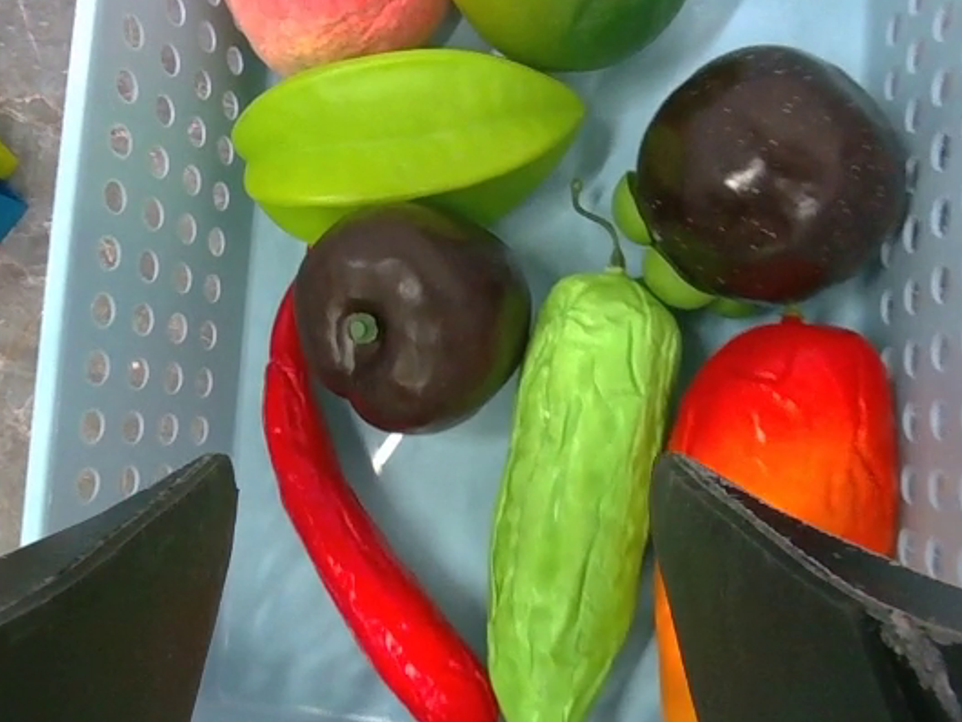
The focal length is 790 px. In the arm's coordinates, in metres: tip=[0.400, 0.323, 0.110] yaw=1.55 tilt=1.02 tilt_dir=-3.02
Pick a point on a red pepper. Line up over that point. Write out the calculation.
Red pepper: at (422, 659)
Going straight down, the gripper lands at: (494, 469)
Error right in the image ≈ -0.021 m
Error up in the image ≈ -0.052 m
Image right, in the arm's axes = (cos(yaw), sin(yaw)) = (cos(1.55), sin(1.55)) = (0.021, 1.000)
Image up, in the arm's axes = (-sin(yaw), cos(yaw)) = (-1.000, 0.021)
Move = error right × image right + error up × image up = -0.021 × (0.021, 1.000) + (-0.052) × (-1.000, 0.021) = (0.052, -0.022) m
Target = tip + move = (0.400, 0.323) + (0.052, -0.022) = (0.452, 0.301) m
Distance to move = √(0.052² + (-0.022)²) = 0.056 m
Lined up before moving (within 0.02 m)? 0.056 ≥ 0.02, so no
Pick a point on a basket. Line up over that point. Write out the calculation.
Basket: at (921, 11)
Going straight down, the gripper lands at: (494, 469)
Error right in the image ≈ 0.107 m
Error up in the image ≈ 0.109 m
Image right, in the arm's axes = (cos(yaw), sin(yaw)) = (cos(1.55), sin(1.55)) = (0.021, 1.000)
Image up, in the arm's axes = (-sin(yaw), cos(yaw)) = (-1.000, 0.021)
Move = error right × image right + error up × image up = 0.107 × (0.021, 1.000) + 0.109 × (-1.000, 0.021) = (-0.107, 0.109) m
Target = tip + move = (0.400, 0.323) + (-0.107, 0.109) = (0.293, 0.432) m
Distance to move = √((-0.107)² + 0.109²) = 0.153 m
Lined up before moving (within 0.02 m)? 0.153 ≥ 0.02, so no
